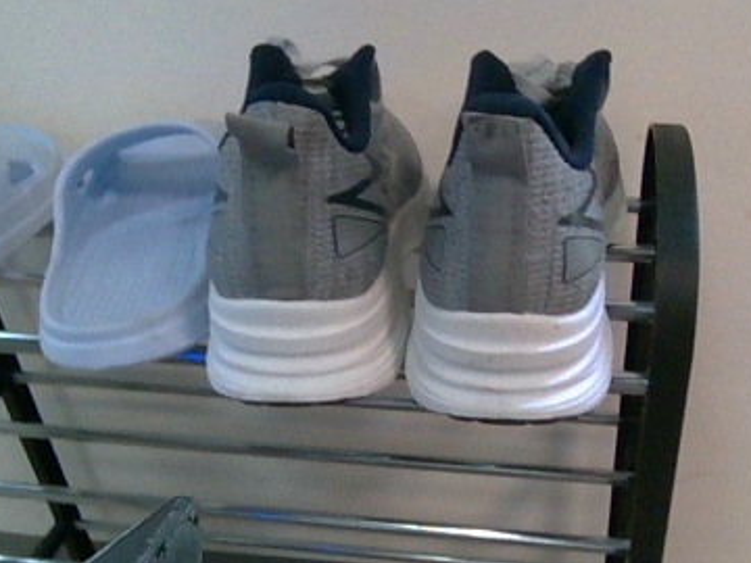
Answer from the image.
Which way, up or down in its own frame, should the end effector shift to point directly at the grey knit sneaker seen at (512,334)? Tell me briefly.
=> Move the gripper down.
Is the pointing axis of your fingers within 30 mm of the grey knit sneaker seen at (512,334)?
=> no
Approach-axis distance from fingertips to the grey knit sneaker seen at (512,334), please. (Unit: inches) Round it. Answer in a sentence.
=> The remaining forward travel before the fingers are even with the grey knit sneaker seen at (512,334) is 7 in.
